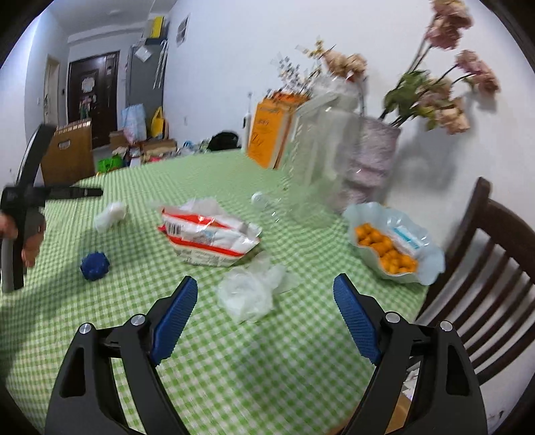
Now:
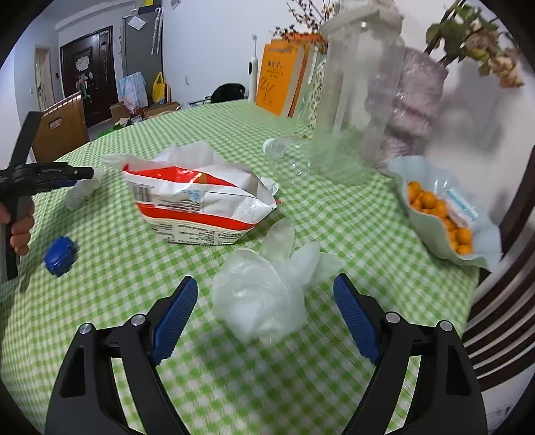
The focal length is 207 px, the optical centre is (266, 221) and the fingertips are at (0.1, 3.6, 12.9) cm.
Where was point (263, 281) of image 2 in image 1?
[248, 284]
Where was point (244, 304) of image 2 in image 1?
[236, 298]
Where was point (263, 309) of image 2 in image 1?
[248, 300]
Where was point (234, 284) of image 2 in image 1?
[230, 287]
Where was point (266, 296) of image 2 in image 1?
[251, 293]
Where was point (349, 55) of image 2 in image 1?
[316, 131]
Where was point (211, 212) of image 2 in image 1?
[218, 245]
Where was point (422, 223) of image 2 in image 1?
[364, 254]
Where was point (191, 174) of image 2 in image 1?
[207, 220]
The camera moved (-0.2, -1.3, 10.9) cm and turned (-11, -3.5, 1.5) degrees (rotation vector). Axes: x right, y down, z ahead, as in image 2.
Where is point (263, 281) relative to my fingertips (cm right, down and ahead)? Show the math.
Same point in image 1: (248, 284)
Lens distortion: small
Corrected for the turn = (248, 284) rotated by (11, 3.5, -1.5) degrees = (262, 243)
Parallax in y = 243 - 281 = -38 px
Pixels from centre = 243 - 221 = 22 px
Depth = (focal length · move down - pixels from centre · move ahead) / parallax = (207 · (-1.3) - 22 · 10.9) / (-38) = (-269.1 - 239.8) / (-38) = -508.9 / (-38) = 13.4 cm
Right of the camera = (x - centre x) · depth / focal length = (263 - 266) · 13.4 / 207 = -0.2 cm
Down from the camera = (y - centre y) · depth / focal length = (281 - 221) · 13.4 / 207 = 3.9 cm
From the fingertips = (right, down, depth) - fingertips = (-0.2, 3.9, 13.4) - (0.1, 3.6, 12.9) = (-0.3, 0.3, 0.5) cm
Between the fingers? yes
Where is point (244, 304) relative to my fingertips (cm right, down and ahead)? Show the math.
Same point in image 1: (236, 298)
Lens distortion: small
Corrected for the turn = (236, 298) rotated by (11, 3.5, -1.5) degrees = (251, 255)
Parallax in y = 255 - 304 = -49 px
Pixels from centre = 255 - 221 = 34 px
Depth = (focal length · move down - pixels from centre · move ahead) / parallax = (207 · (-1.3) - 34 · 10.9) / (-49) = (-269.1 - 370.6) / (-49) = -639.7 / (-49) = 13.1 cm
Right of the camera ≈ -1.5 cm
Down from the camera ≈ 5.6 cm
From the fingertips = (right, down, depth) - fingertips = (-1.5, 5.6, 13.1) - (0.1, 3.6, 12.9) = (-1.6, 2.0, 0.2) cm
Between the fingers? no
